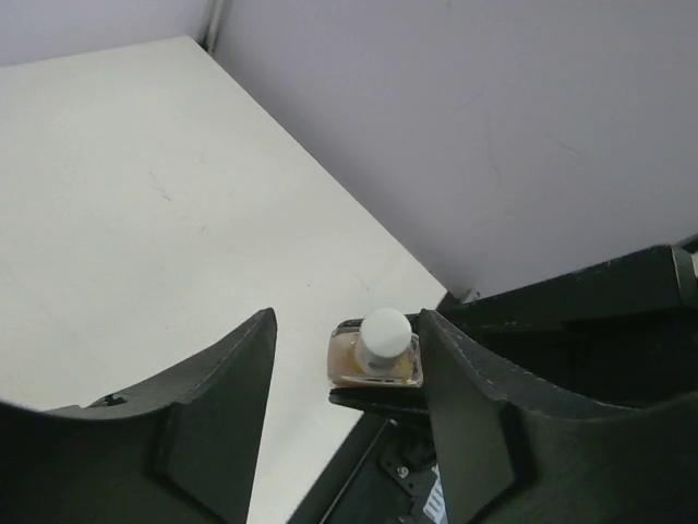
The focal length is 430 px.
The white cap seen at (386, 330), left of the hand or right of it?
right
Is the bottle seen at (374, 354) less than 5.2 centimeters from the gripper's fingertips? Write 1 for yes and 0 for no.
1
